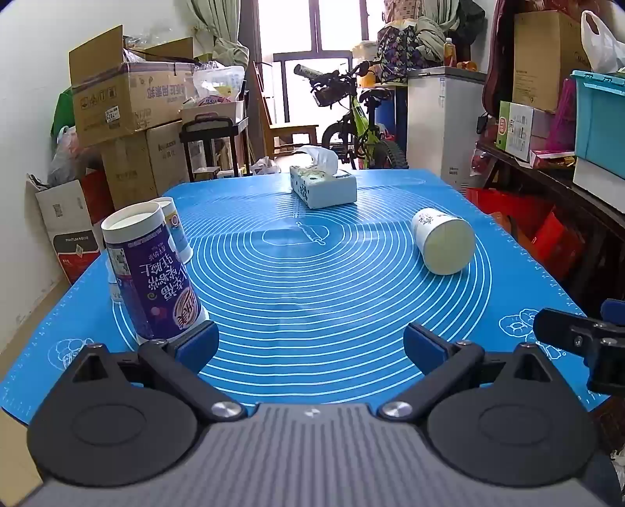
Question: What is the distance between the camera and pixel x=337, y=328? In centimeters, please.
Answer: 25.3

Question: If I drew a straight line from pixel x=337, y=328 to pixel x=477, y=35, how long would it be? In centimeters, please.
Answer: 217.3

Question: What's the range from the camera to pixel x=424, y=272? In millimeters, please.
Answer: 320

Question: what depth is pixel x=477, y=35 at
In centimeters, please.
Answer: 130.9

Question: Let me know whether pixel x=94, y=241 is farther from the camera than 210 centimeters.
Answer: No.

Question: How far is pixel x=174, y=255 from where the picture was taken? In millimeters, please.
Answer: 218

